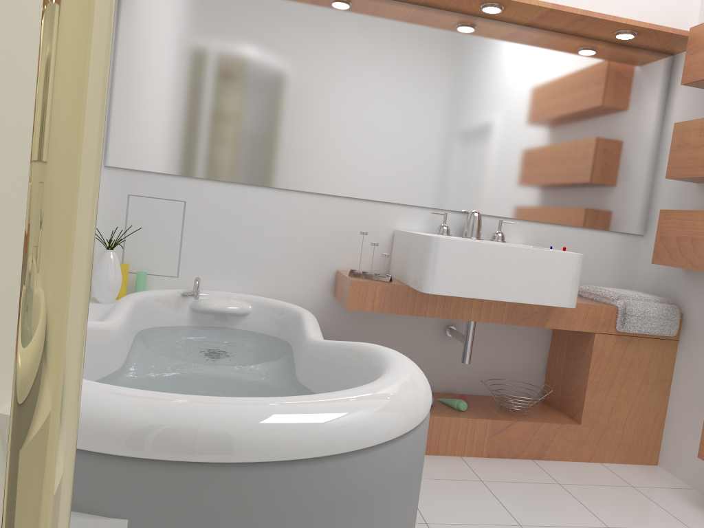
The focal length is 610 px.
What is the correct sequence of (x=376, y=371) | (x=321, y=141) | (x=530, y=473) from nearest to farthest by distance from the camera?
(x=376, y=371), (x=530, y=473), (x=321, y=141)

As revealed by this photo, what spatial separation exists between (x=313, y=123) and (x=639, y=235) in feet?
5.64

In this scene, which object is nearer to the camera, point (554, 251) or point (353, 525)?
point (353, 525)

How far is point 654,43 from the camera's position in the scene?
2.84 meters

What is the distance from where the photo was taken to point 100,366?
1.69m

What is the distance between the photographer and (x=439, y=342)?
115 inches

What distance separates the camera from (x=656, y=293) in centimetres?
292

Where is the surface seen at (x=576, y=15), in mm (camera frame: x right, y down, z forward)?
(961, -1064, 2609)

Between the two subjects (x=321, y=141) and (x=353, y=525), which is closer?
(x=353, y=525)

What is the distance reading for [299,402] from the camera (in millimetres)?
1004

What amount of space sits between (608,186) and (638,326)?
0.73 m

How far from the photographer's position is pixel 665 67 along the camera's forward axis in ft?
9.76

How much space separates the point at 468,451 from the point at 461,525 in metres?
0.62

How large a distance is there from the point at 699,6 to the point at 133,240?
110 inches

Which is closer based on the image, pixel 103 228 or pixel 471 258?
pixel 471 258

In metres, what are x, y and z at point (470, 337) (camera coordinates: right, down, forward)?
(0.52, 0.32, 2.67)

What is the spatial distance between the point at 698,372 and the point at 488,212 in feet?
3.72

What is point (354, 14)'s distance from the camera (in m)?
2.67

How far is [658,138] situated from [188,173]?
2.26 metres

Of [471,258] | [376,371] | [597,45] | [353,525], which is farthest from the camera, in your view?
[597,45]

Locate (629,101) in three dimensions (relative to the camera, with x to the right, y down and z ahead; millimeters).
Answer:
(1345, -788, 2956)

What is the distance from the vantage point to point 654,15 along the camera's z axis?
279cm

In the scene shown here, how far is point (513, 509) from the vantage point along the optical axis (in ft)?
7.10
